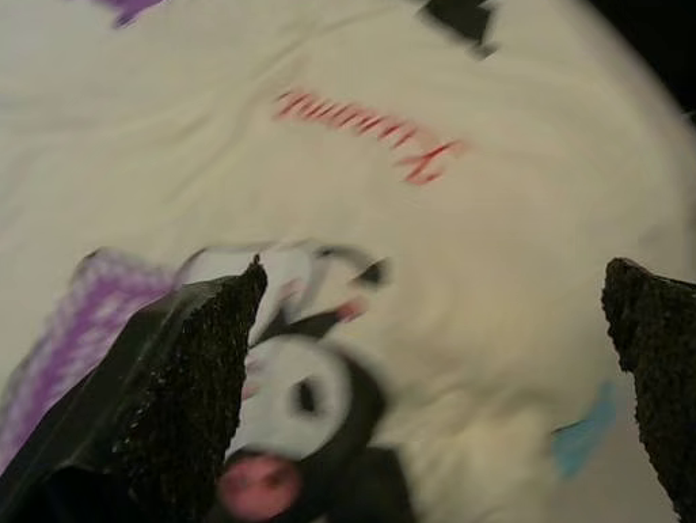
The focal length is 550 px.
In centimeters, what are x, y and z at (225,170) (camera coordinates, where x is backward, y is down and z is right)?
(-36.1, -6.0, -7.9)

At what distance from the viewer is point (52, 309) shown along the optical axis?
30.5 centimetres

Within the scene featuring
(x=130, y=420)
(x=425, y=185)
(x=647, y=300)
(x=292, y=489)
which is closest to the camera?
(x=130, y=420)

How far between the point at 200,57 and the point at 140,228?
163 mm

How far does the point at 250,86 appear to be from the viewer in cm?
40.6

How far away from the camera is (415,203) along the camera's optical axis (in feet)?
1.137

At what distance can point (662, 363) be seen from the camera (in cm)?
8.5

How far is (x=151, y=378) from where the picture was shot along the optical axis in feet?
0.222

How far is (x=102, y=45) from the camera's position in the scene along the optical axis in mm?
425

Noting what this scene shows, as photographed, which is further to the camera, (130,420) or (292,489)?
(292,489)

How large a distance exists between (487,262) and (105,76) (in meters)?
0.308

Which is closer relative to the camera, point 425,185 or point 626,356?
point 626,356

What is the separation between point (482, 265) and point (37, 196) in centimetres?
27.8

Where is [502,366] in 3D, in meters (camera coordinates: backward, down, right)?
(-0.325, 0.062, 0.093)

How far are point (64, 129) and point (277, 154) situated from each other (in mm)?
147

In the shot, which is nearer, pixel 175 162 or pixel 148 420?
pixel 148 420

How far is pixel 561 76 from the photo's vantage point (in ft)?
1.325

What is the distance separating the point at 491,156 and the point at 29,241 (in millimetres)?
292

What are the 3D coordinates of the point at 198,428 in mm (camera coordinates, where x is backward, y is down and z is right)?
(-80, 24, -21)

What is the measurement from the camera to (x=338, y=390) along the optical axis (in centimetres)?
30.0

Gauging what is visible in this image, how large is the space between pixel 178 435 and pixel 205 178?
30.2cm

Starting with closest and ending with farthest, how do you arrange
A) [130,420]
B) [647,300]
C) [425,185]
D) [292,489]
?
[130,420]
[647,300]
[292,489]
[425,185]

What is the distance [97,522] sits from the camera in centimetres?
6.1
